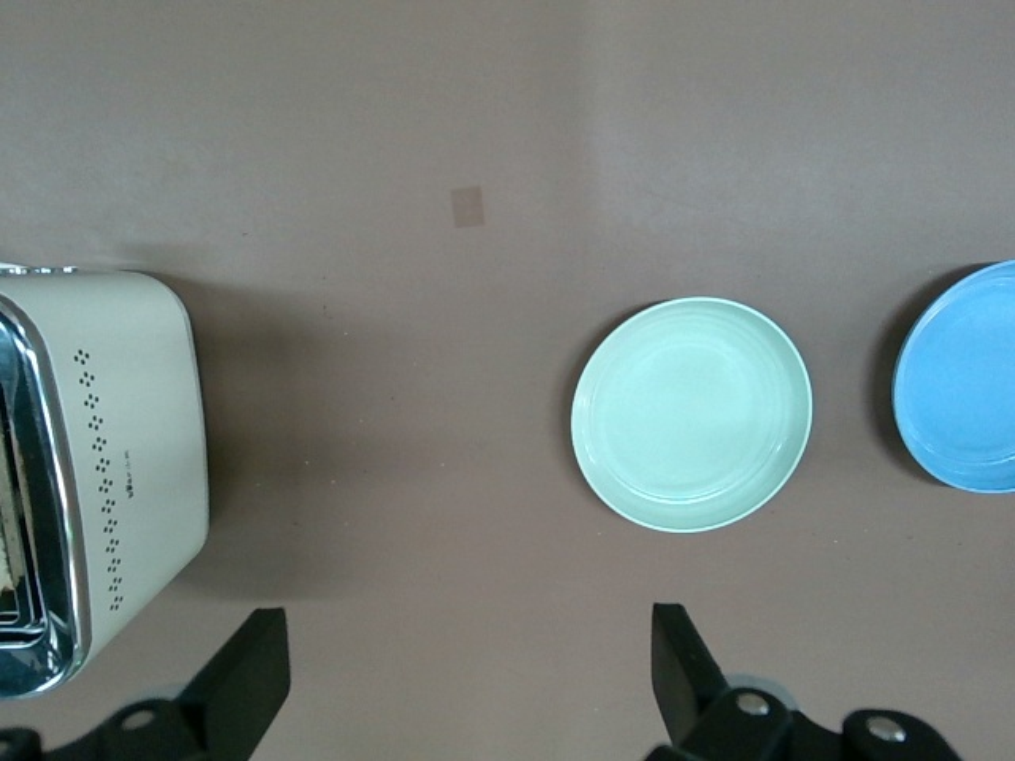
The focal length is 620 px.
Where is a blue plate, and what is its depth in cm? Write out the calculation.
Position in the image: (953, 395)
Endpoints: (953, 286), (953, 485)
Size in the image = 485 - 286 = 199 px
Actual size ≈ 16.9 cm
Distance = focal length × actual size / size in the image = 620 × 16.9 / 199 = 52.7 cm
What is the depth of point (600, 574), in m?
0.551
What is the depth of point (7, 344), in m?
0.313
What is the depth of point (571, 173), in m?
0.478
